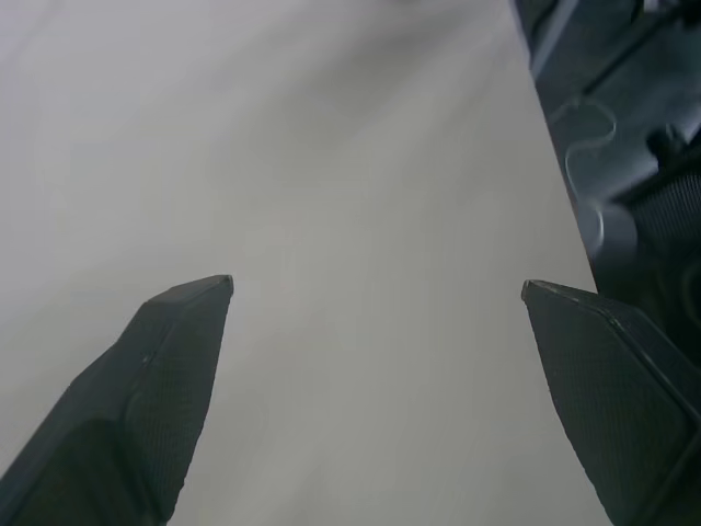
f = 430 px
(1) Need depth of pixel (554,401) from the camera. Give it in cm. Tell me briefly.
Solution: Estimated at 8.7 centimetres.
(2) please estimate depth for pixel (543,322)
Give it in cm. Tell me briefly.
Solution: Estimated at 9.3 centimetres.
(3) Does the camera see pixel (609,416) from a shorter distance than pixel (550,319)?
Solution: Yes
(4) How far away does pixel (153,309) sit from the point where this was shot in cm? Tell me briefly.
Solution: It's about 7.5 centimetres away.
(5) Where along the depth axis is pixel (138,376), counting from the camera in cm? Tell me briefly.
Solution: About 6.1 centimetres.
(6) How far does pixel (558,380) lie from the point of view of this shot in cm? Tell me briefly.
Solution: Looks like 8.6 centimetres.
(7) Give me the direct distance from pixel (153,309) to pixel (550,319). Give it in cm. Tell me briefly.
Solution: Best guess: 7.8 centimetres.
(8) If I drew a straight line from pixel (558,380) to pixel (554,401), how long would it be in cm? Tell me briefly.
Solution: It's about 0.5 centimetres.
